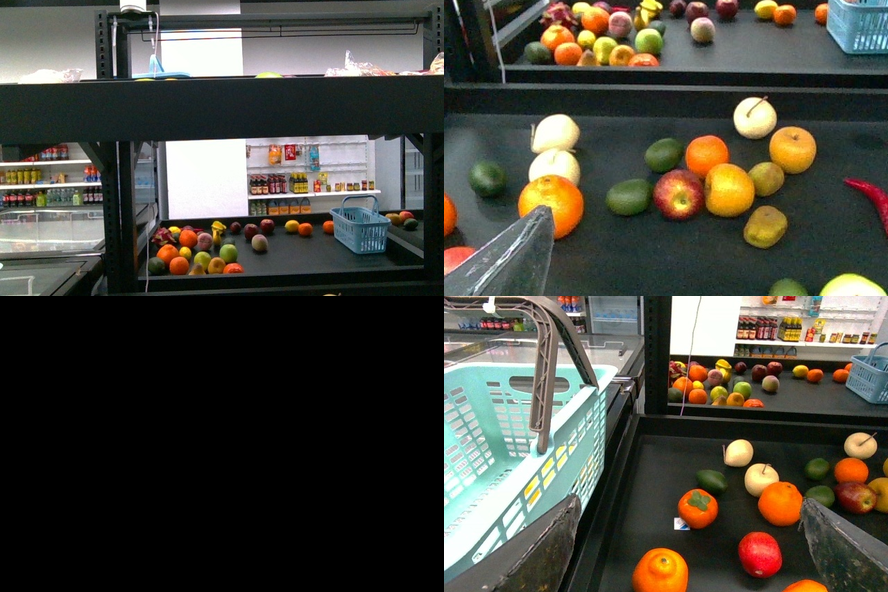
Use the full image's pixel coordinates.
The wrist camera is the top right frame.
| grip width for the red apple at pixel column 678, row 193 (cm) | 8.0 |
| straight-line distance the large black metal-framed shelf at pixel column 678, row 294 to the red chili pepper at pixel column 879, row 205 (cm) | 36.5 |
